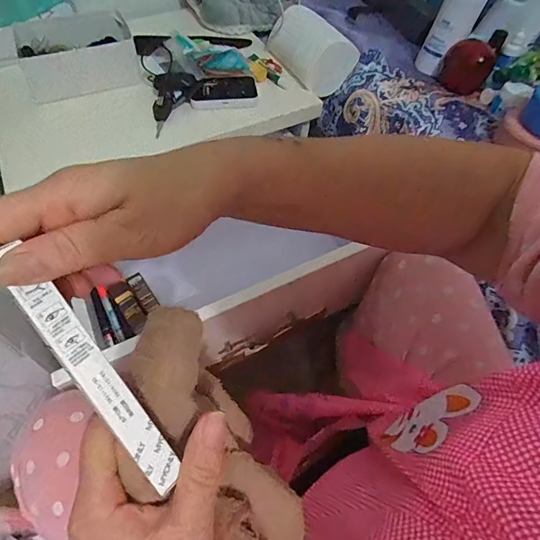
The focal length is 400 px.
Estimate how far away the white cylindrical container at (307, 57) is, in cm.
66.9
